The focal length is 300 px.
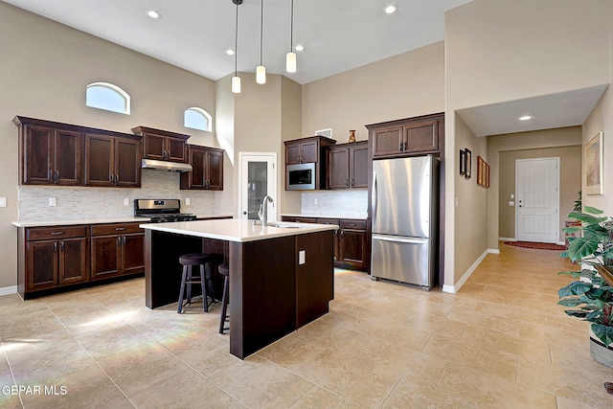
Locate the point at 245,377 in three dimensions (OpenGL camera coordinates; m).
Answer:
(-0.41, -1.16, -2.00)

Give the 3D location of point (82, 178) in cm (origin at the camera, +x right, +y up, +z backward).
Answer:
(-303, 35, -407)

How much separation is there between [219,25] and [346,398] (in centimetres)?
470

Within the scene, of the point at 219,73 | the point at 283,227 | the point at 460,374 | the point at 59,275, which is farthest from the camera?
the point at 219,73

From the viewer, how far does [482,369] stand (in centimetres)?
212

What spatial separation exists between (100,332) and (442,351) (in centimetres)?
291

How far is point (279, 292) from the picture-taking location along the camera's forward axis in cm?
255

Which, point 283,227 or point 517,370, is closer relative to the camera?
point 517,370

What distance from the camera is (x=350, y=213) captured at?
560 cm

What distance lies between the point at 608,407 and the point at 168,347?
115 inches

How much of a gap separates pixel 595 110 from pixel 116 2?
5986 millimetres

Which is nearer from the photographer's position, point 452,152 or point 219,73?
point 452,152

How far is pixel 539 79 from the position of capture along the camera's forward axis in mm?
3221

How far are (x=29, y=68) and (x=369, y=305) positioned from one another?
17.0 feet

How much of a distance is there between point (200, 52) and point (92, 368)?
4711 millimetres

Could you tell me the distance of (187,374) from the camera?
204 cm

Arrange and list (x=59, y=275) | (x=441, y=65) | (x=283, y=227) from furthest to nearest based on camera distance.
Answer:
(x=441, y=65) → (x=59, y=275) → (x=283, y=227)

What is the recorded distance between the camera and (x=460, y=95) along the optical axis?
3730 mm

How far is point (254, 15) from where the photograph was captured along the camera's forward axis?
4055 mm

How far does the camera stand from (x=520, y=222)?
8.31 meters

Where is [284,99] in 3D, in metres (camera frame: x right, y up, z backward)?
(-0.43, 2.08, -5.94)

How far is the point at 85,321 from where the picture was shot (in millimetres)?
2896

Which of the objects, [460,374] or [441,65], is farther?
[441,65]
